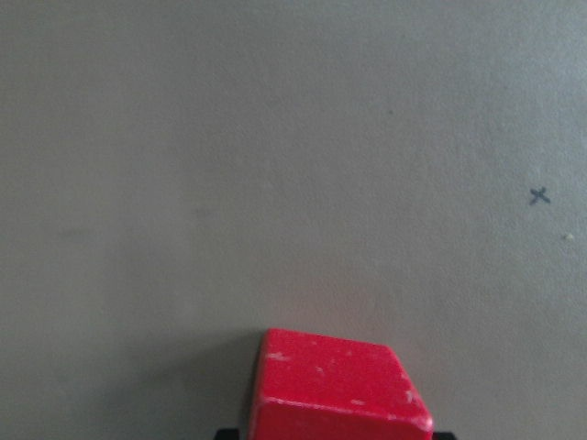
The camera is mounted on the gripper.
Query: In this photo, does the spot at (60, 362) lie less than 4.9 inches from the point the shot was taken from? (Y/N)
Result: N.
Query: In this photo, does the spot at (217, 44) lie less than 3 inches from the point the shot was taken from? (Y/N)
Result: N.
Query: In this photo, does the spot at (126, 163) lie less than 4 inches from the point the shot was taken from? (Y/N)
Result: N.
